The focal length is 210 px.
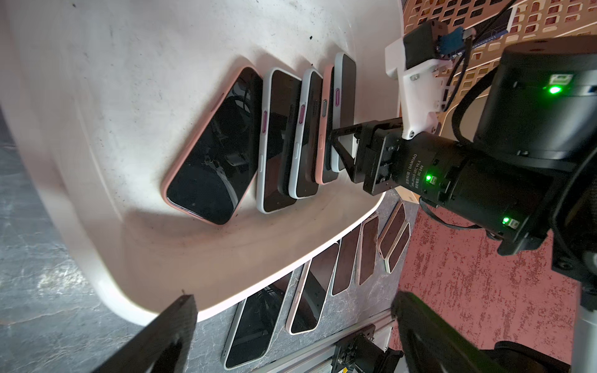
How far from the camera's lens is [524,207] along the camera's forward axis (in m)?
0.146

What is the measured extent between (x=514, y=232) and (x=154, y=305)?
253 millimetres

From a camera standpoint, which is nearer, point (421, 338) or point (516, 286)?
point (421, 338)

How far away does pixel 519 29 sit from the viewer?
0.350m

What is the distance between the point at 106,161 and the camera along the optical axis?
154 millimetres

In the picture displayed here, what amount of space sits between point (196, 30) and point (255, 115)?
8.3 cm

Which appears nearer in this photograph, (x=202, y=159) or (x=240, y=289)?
(x=240, y=289)

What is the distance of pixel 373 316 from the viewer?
2.010 feet

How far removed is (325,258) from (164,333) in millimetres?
317

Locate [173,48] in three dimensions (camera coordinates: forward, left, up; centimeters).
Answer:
(17.1, 10.1, 10.4)

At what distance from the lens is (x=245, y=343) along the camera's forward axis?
277mm

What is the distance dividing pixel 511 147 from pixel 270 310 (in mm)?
308

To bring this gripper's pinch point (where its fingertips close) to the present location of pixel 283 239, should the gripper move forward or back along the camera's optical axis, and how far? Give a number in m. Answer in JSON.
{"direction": "forward", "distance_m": 0.139}

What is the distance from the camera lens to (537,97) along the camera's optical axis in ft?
0.400

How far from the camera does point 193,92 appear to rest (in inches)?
7.33

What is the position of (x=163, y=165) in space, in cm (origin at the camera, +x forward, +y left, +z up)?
(18.0, 11.4, 1.6)

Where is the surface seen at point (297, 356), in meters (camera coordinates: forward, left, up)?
(0.378, -0.003, -0.292)

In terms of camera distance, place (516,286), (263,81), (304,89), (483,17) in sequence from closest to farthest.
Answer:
1. (263,81)
2. (304,89)
3. (483,17)
4. (516,286)

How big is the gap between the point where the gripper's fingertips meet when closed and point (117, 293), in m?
0.107

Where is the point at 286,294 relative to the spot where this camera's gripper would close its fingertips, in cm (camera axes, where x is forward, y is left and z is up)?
(22.1, 1.5, -10.5)

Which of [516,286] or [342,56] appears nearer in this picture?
[342,56]

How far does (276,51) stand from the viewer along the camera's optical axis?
0.237 m

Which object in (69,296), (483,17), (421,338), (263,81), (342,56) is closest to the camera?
(421,338)

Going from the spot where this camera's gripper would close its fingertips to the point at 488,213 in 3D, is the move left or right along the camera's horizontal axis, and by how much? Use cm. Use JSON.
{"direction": "right", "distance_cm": 14.8}

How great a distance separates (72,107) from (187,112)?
0.233ft

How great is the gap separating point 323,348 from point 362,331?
0.549 ft

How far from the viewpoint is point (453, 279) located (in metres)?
0.676
